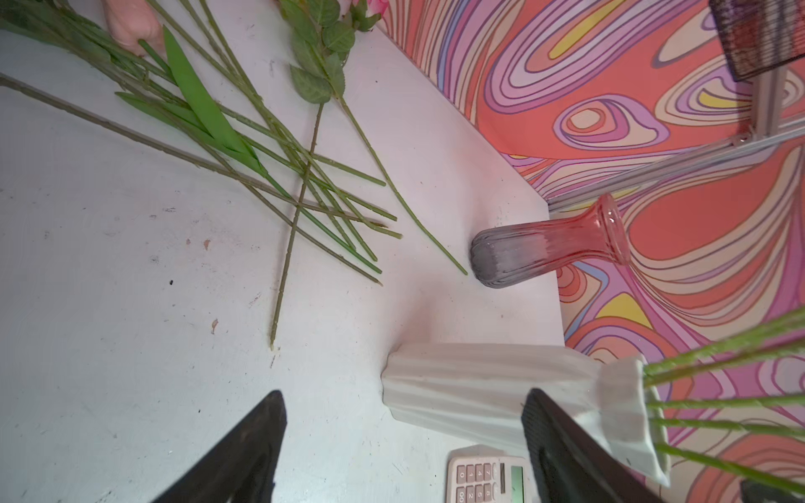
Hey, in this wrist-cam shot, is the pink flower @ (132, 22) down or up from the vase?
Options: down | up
up
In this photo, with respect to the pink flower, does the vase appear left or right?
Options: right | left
right
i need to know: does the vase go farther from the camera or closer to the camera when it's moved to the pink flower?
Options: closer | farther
closer
